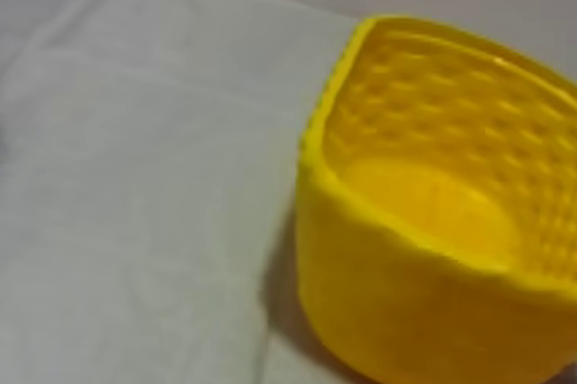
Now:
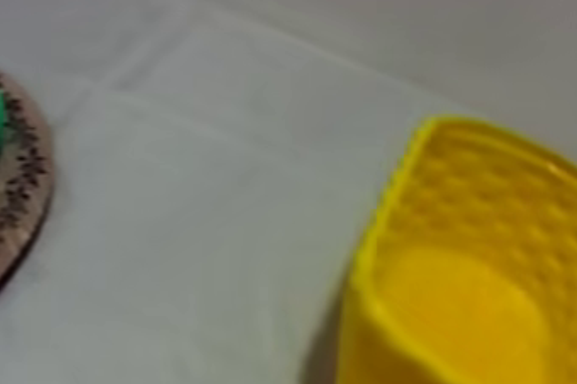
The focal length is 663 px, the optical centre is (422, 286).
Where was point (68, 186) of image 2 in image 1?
[4, 139]
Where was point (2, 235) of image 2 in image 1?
out of view
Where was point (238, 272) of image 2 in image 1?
[185, 200]
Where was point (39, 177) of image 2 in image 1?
out of view
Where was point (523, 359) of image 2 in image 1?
[494, 259]
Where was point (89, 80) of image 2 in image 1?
[18, 43]
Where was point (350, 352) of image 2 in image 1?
[309, 242]
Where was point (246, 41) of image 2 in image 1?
out of view
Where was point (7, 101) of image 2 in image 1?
out of view
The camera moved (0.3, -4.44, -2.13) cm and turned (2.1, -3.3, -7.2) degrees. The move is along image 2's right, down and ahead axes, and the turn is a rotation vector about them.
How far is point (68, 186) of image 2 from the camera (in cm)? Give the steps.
In image 1: (4, 139)
Lens distortion: too large to triangulate
Estimated depth ≈ 38.4 cm
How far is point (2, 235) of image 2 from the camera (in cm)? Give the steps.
In image 1: out of view, so can't triangulate
Estimated depth ≈ 32.7 cm
